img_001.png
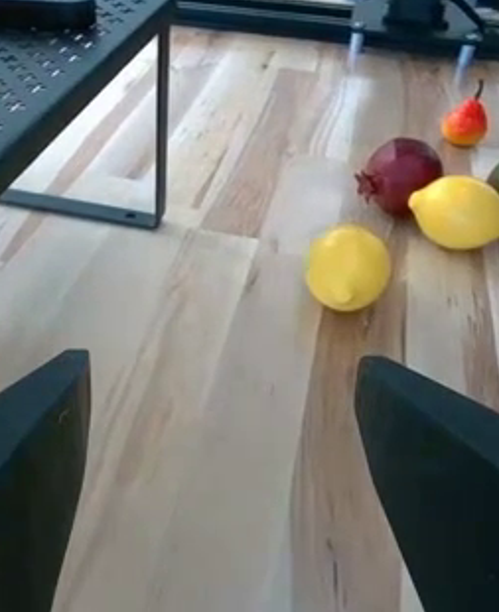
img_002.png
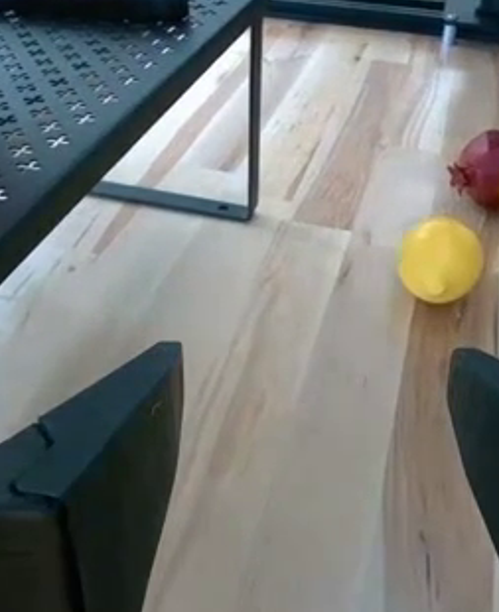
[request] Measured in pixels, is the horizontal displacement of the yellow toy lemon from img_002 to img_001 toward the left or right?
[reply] Left
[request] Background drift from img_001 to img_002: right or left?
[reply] Right
